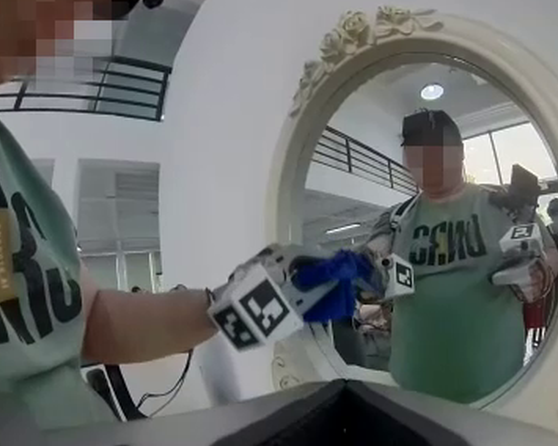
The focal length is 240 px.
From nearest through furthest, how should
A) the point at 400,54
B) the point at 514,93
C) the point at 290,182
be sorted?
1. the point at 514,93
2. the point at 400,54
3. the point at 290,182

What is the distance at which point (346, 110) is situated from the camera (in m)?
0.405

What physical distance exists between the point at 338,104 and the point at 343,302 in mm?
342

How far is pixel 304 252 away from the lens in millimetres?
345

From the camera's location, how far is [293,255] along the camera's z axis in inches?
13.11

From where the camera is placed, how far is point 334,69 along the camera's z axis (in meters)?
0.372

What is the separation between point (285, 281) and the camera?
31.7 cm

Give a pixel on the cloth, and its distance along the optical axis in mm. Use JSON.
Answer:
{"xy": [338, 277], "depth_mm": 335}

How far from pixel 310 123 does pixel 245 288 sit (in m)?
0.318

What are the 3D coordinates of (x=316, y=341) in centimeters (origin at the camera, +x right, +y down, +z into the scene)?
(6.1, 21.3, 39.1)

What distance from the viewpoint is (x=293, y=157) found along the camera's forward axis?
44.3 centimetres

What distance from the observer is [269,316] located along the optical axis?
24.9 cm

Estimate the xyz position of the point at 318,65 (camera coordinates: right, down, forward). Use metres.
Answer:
(0.054, -0.275, 0.387)

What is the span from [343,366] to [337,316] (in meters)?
0.110

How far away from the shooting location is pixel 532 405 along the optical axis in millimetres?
100

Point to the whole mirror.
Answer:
(467, 258)

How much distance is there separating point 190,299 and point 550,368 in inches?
17.55

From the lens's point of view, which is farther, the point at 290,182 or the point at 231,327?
the point at 290,182
